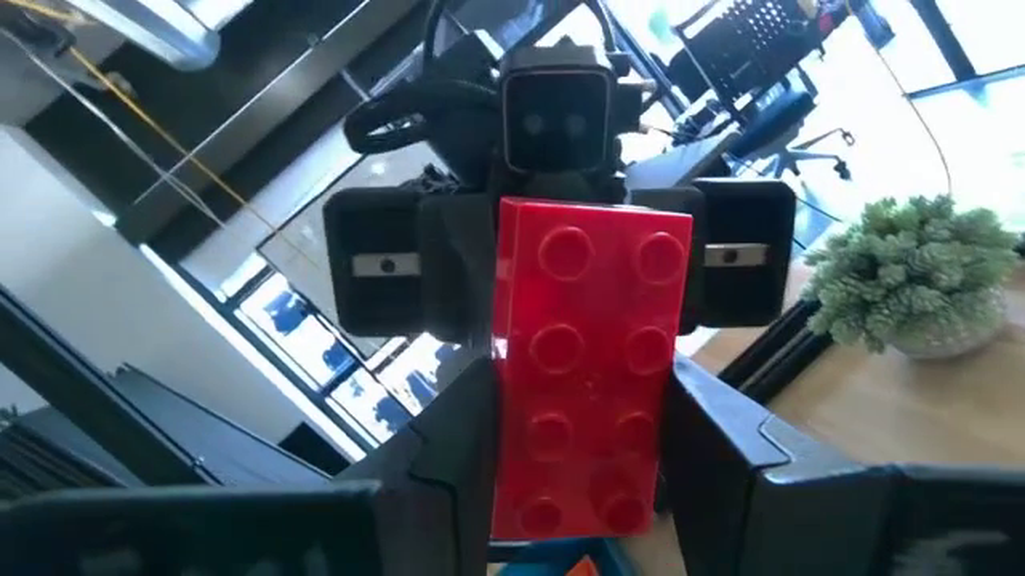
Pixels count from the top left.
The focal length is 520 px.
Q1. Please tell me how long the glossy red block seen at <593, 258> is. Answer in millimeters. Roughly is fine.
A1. 60 mm.

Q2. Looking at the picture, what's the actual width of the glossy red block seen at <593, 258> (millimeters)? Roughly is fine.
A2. 30 mm.

